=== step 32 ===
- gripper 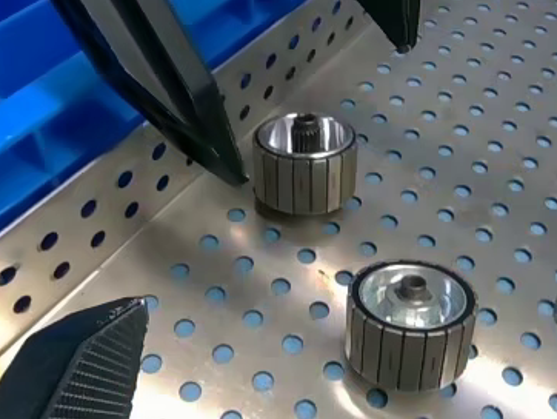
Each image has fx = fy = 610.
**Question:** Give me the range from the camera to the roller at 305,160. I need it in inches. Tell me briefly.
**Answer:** The camera is separated from the roller at 305,160 by 8.4in.

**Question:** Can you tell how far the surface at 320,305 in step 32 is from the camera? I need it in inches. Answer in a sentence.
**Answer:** The surface at 320,305 in step 32 appears at a camera distance of 8.2in.

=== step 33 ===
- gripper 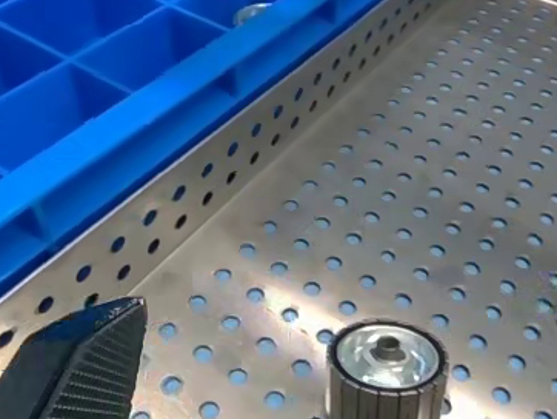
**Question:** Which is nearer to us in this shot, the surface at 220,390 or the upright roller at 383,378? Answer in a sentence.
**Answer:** When the surface at 220,390 and the upright roller at 383,378 are compared by distance to the camera, the closer is the upright roller at 383,378.

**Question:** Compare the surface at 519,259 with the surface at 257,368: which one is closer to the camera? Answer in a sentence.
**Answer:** Weighing the surface at 519,259 against the surface at 257,368 for camera distance, the nearer is the surface at 257,368.

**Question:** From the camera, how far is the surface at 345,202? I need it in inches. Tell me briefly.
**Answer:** The depth at the surface at 345,202 is 10.9in.

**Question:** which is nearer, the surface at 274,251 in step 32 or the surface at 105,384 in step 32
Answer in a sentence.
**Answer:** Of the two, the surface at 274,251 in step 32 and the surface at 105,384 in step 32, the one nearest the camera is the surface at 105,384 in step 32.

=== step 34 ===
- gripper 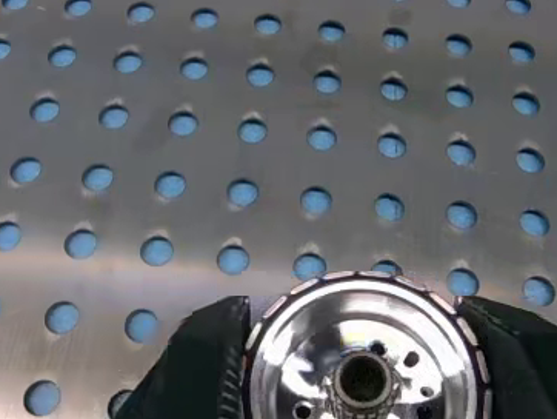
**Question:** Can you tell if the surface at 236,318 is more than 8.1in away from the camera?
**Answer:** No

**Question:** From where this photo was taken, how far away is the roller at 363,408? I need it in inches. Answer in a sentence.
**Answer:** Seen from the camera, the roller at 363,408 lies at a depth of 3.3in.

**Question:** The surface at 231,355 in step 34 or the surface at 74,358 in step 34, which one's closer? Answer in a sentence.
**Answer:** The surface at 74,358 in step 34 and the surface at 231,355 in step 34 differ in depth, and the closer of them is the surface at 231,355 in step 34.

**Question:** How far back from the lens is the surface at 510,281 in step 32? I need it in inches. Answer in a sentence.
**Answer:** Looking through the camera, the surface at 510,281 in step 32 is about 8.7in away.

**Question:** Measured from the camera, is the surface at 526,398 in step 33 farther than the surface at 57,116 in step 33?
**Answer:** No

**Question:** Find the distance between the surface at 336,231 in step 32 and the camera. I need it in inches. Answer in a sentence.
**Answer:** The distance from the camera to the surface at 336,231 in step 32 is 9.1in.

